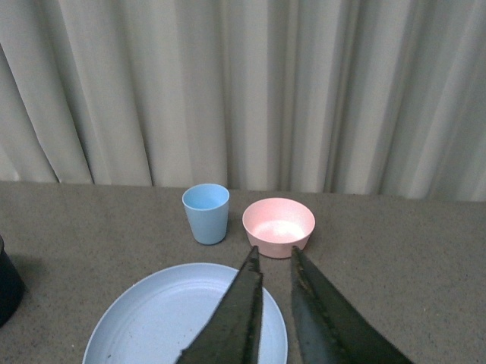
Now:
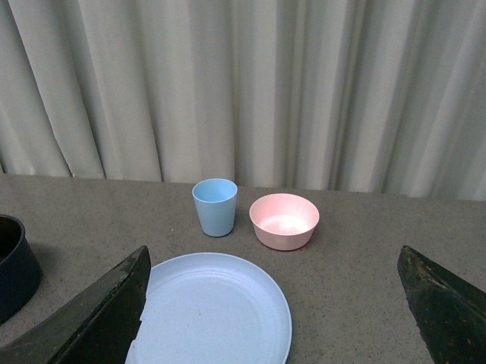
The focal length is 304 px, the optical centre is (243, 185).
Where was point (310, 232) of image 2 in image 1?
[306, 238]
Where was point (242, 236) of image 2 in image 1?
[235, 243]
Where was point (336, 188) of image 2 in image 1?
[331, 190]
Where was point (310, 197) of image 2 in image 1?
[305, 201]
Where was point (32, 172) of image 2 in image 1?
[16, 178]
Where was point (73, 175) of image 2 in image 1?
[60, 181]
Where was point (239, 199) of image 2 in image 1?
[232, 203]
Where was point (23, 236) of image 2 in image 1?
[3, 250]
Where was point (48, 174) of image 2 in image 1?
[34, 180]
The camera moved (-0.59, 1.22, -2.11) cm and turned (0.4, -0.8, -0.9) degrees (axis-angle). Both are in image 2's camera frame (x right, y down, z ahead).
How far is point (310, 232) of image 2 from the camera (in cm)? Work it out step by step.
In image 1: (306, 238)
Lens distortion: small
Without the rotation = (306, 238) rotated by (-0.4, 0.8, 0.9) degrees = (310, 241)
Shift in y = 241 − 232 = 9 px, too small to triangulate
Estimated depth ≈ 49.1 cm
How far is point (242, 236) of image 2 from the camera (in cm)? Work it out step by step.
In image 1: (235, 243)
Lens distortion: small
Without the rotation = (235, 243) rotated by (-0.4, 0.8, 0.9) degrees = (238, 245)
Shift in y = 245 − 236 = 9 px, too small to triangulate
Estimated depth ≈ 53.9 cm
